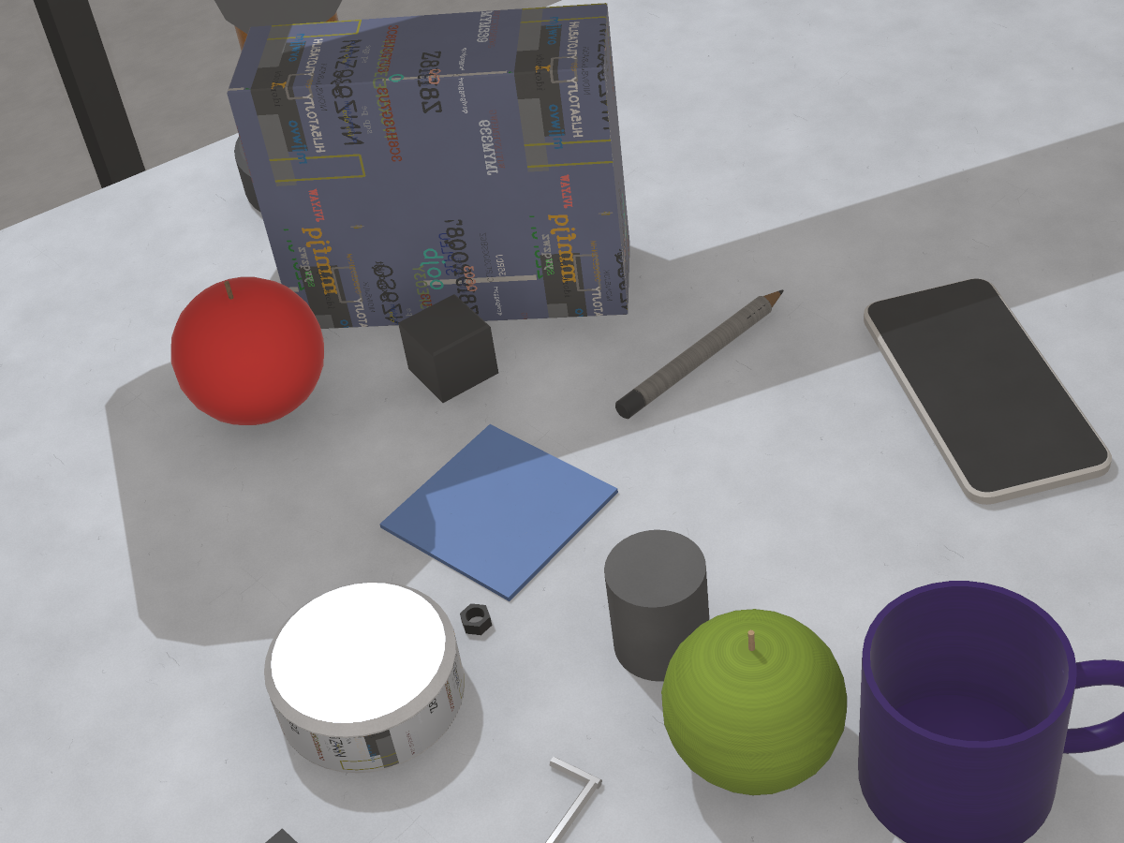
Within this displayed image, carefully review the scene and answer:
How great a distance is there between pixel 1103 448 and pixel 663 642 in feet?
0.811

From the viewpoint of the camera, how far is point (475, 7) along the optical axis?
2824 mm

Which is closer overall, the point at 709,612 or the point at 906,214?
the point at 709,612

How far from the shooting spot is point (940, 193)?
964 millimetres

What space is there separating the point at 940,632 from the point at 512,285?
0.333 meters

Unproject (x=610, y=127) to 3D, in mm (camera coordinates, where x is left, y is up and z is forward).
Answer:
(-24, 149, 833)

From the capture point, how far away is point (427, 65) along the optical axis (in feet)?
2.698

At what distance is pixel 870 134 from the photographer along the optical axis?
101.3 centimetres

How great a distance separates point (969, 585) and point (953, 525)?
0.127m

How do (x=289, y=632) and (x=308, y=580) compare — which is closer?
(x=289, y=632)

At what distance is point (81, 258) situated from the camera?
3.297 ft

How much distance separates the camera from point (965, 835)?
2.104ft

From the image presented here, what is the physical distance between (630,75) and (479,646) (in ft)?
1.572

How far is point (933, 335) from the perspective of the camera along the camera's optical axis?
2.833 ft

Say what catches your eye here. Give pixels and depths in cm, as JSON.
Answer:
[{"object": "box", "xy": [439, 163], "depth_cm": 84.8}, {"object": "marker", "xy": [695, 355], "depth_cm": 86.9}]

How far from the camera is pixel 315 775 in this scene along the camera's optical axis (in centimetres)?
71.4

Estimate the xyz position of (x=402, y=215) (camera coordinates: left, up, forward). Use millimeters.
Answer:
(85, 109, 873)

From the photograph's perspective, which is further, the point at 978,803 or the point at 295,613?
the point at 295,613
